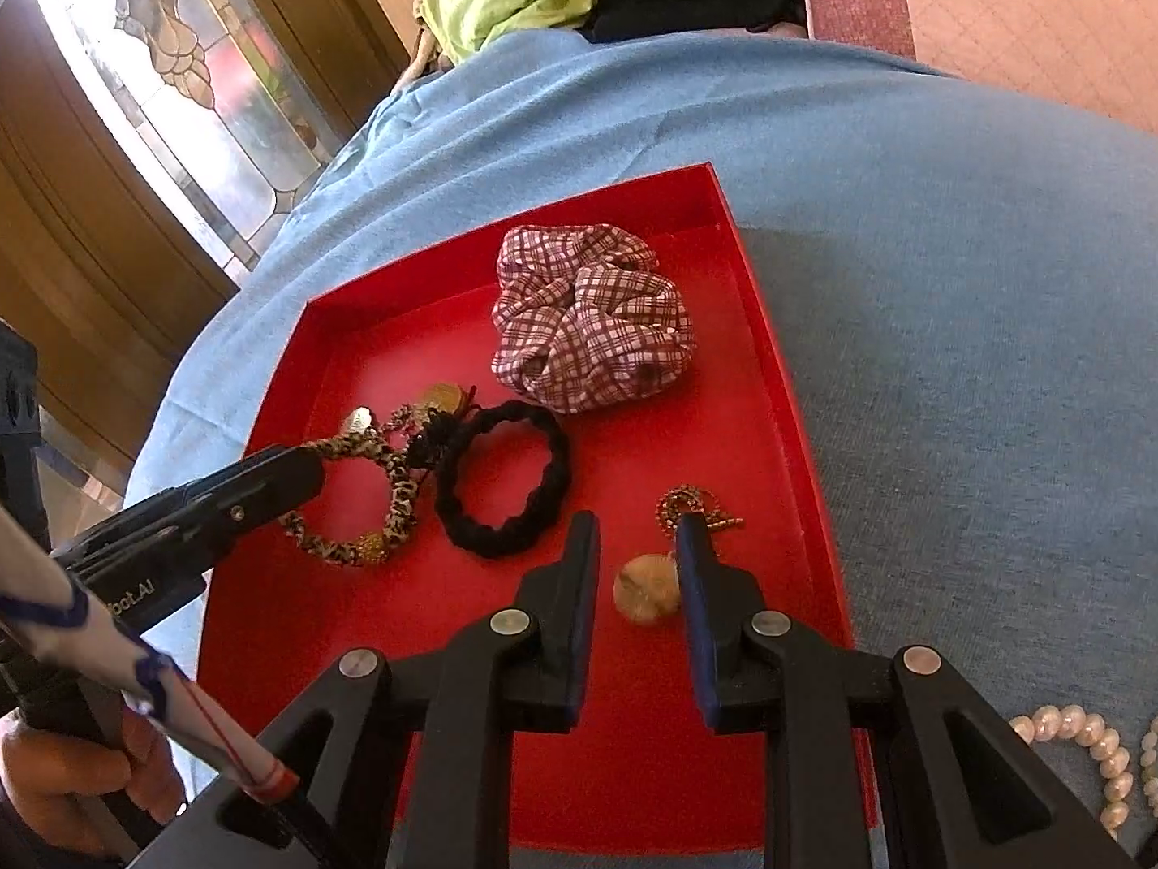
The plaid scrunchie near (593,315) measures 7.4 cm across.
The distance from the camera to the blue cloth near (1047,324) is 14.5 cm.
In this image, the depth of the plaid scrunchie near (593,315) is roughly 16.1 cm.
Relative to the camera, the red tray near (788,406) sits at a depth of 12.9 cm.
